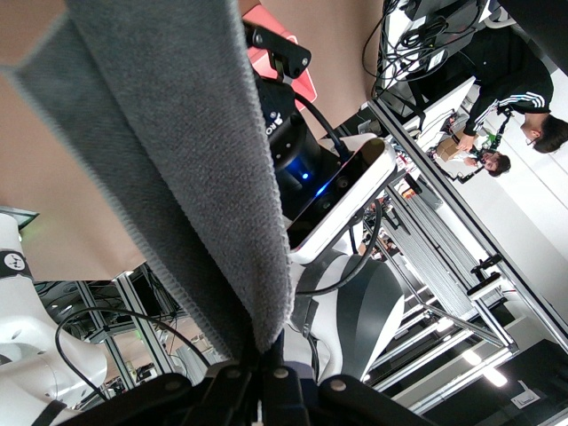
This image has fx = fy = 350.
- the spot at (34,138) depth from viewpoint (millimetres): 595
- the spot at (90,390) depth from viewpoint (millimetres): 654
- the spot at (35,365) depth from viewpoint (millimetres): 576
